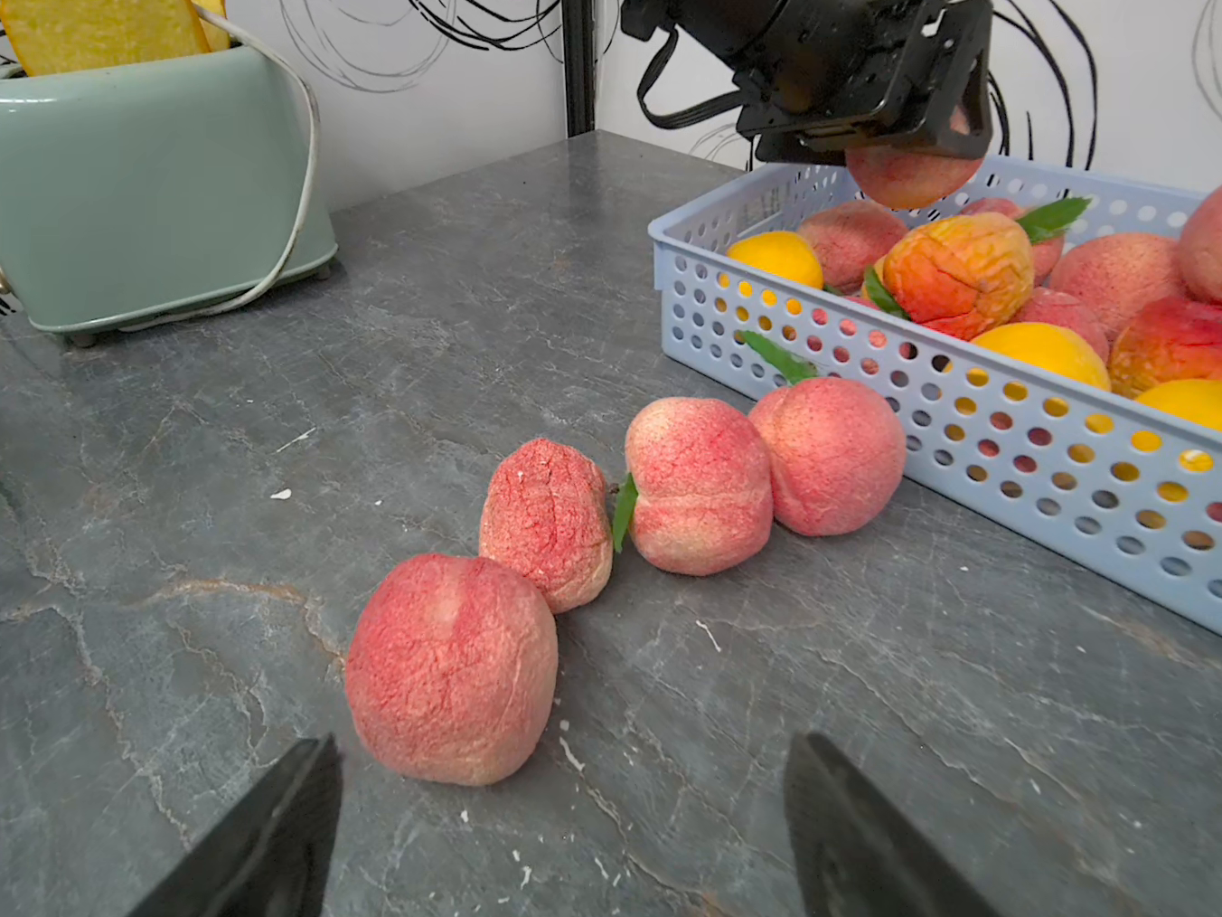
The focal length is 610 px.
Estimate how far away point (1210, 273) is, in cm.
30.3
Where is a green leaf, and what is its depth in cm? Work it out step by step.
Position in the image: (631, 494)
Edge pixels: (614, 551), (632, 476)
Size in pixels = sqrt((632 - 614)^2 + (551 - 476)^2) = 77 px
Actual size ≈ 3.2 cm
Distance = focal length * actual size / size in pixels = 610 * 3.2 / 77 = 25.4 cm
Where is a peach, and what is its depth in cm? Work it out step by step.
Position in the image: (450, 663)
Edge pixels: (348, 655), (554, 682)
Size in pixels = sqrt((554 - 348)^2 + (682 - 655)^2) = 208 px
Actual size ≈ 6.8 cm
Distance = focal length * actual size / size in pixels = 610 * 6.8 / 208 = 19.9 cm
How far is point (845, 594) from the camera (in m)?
0.268
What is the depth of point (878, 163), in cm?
35.6
